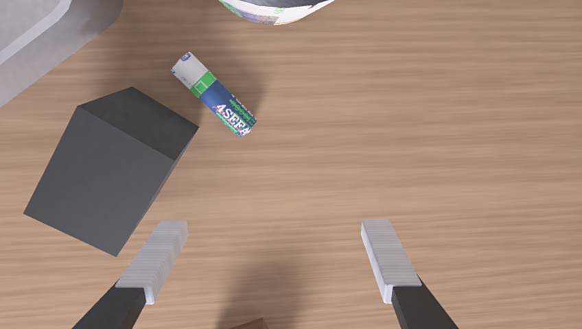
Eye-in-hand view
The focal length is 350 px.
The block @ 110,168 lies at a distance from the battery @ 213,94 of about 0.064 m.
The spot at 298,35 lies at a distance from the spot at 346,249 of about 0.140 m.
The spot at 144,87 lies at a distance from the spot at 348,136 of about 0.119 m.
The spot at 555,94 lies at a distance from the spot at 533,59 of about 0.028 m.
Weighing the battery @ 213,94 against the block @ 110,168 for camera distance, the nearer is the block.
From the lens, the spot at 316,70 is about 0.196 m away.
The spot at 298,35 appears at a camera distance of 0.189 m.
